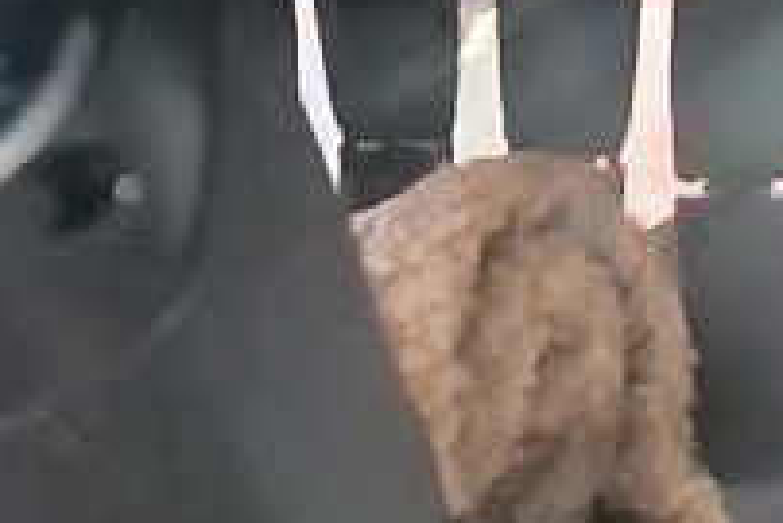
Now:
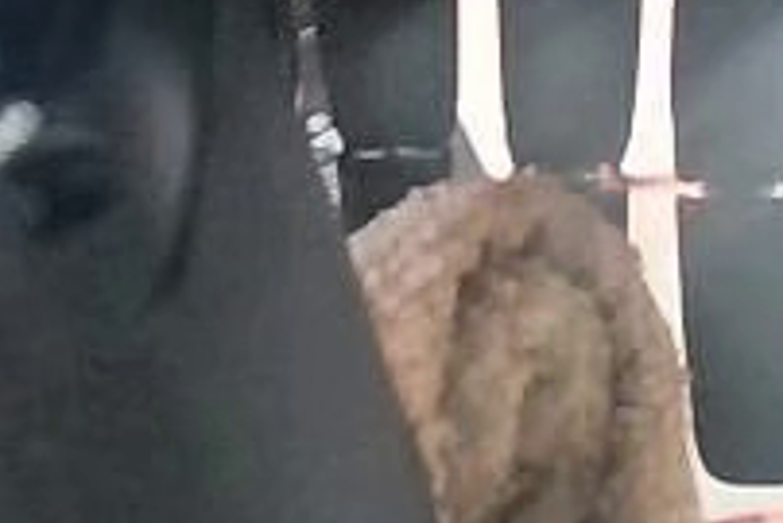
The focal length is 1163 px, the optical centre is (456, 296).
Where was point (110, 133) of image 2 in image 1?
on the gripper
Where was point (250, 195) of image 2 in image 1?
on the gripper
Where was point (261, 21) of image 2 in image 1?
on the gripper
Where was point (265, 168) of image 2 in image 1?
on the gripper
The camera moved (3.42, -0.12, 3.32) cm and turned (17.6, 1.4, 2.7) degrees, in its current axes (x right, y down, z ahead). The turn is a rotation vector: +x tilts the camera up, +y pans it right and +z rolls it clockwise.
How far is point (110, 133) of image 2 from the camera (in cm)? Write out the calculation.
Match in image 1: it moves with the camera, so can't triangulate
Estimated depth: about 5.3 cm
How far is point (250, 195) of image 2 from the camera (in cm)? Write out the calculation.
Match in image 1: it moves with the camera, so can't triangulate
Estimated depth: about 6.1 cm
